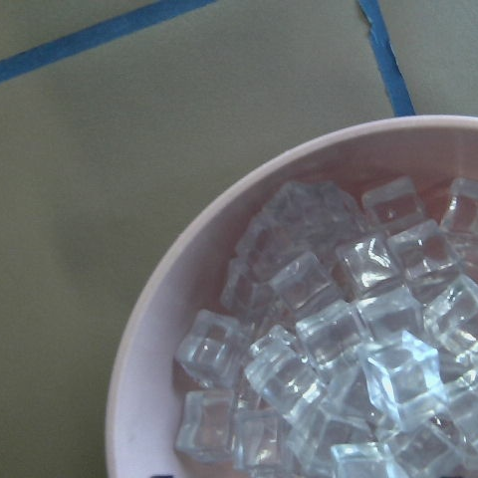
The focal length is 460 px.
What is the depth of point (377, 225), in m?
0.187
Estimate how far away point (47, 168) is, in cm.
23.6
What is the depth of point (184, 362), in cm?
19.0
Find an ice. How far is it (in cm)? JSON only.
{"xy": [205, 435], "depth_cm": 18.8}
